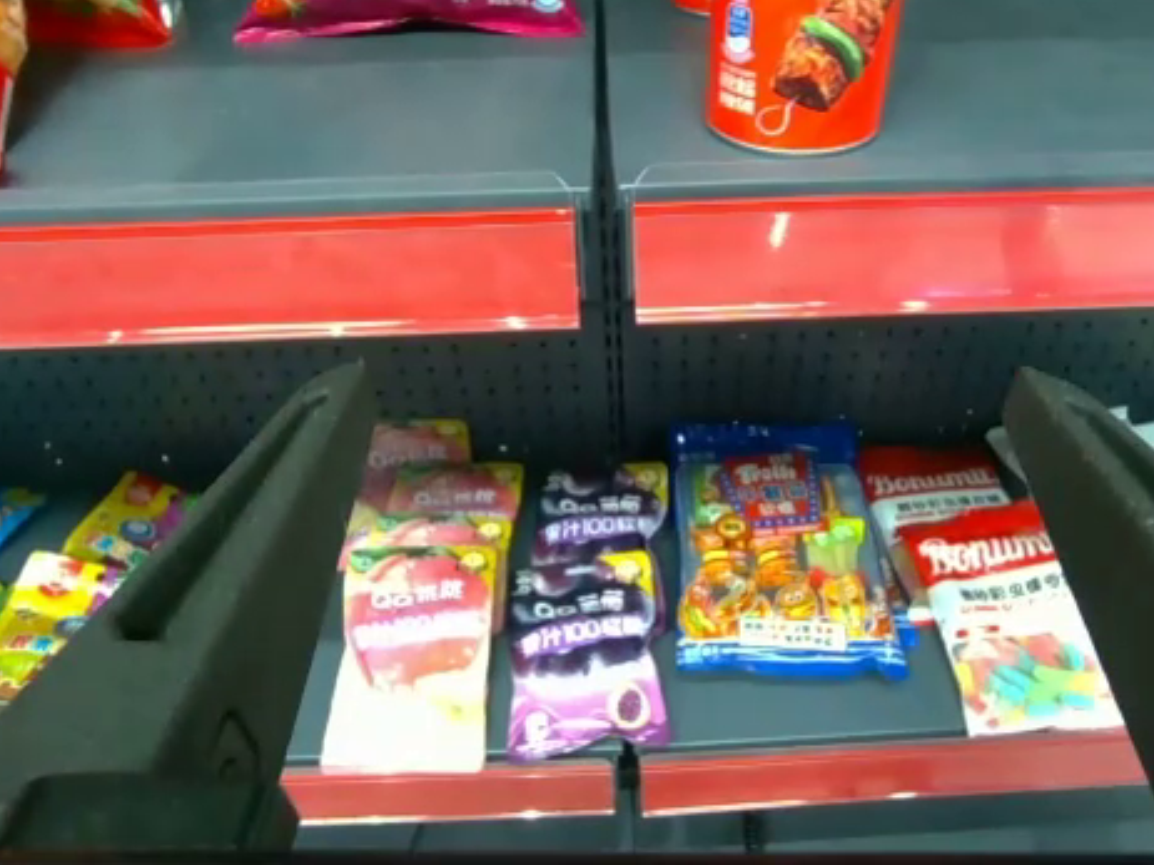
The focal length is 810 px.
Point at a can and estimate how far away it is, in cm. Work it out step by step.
Position in the image: (803, 18)
Edges: (711, 61), (891, 61)
Size in the image = 891 − 711 = 180 px
Physical size ≈ 6.2 cm
Distance = focal length × physical size ÷ size in the image = 810 × 6.2 ÷ 180 = 27.9 cm
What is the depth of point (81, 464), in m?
0.788
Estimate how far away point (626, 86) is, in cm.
34.8
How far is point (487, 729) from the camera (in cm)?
57.0
